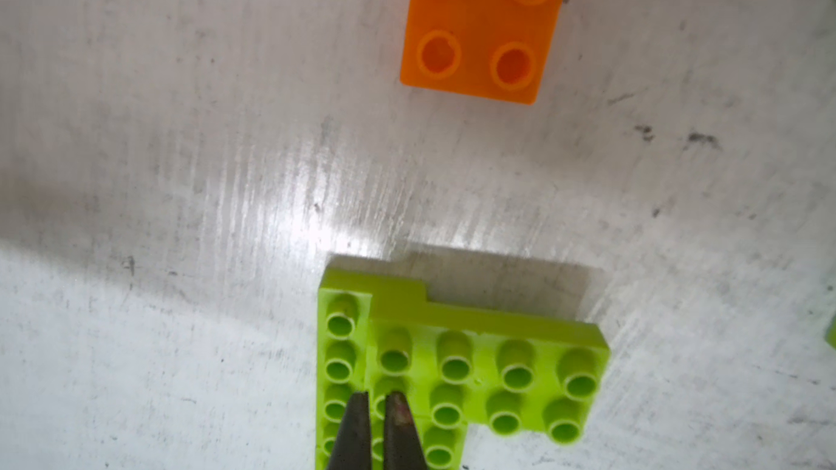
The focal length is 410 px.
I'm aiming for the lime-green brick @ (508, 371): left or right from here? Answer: right
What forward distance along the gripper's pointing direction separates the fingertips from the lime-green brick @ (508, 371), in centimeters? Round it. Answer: about 2 centimeters
